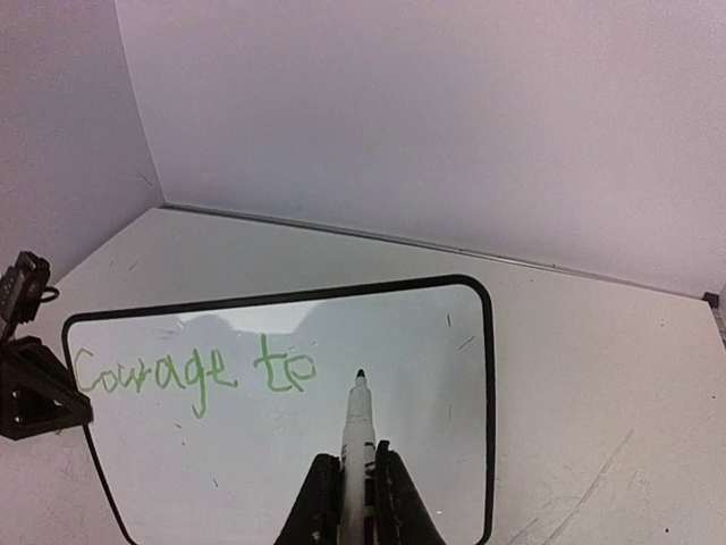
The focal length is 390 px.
Let me check the distance from the marker seen at 360,413 to point 209,252. Measure in cm.
~58.5 centimeters
What's the distance to the marker seen at 360,413 from the camera position, in cm?
~11.5 centimeters
Give me the range from the camera to point 401,211. Measure in cm.
~62.5 centimeters
Along the optical axis, what's the offset from point 104,468 to point 470,216, in cm?
~34.7 centimeters
